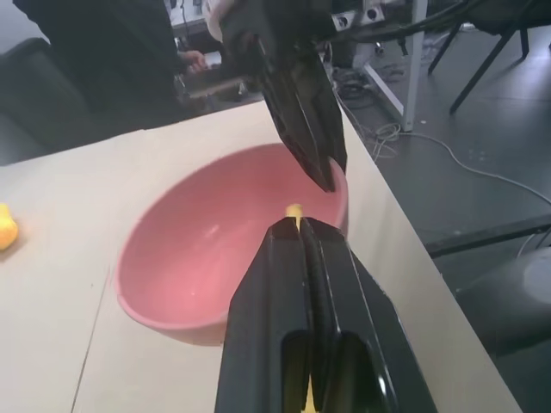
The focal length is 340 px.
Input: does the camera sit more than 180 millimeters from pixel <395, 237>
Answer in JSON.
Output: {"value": true}
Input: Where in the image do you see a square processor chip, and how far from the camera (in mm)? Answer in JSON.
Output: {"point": null, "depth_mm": null}
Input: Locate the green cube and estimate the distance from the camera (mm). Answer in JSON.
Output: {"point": null, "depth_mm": null}
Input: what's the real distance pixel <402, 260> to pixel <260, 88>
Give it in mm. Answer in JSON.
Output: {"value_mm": 244}
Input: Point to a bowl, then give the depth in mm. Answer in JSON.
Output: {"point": [198, 249], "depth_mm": 222}
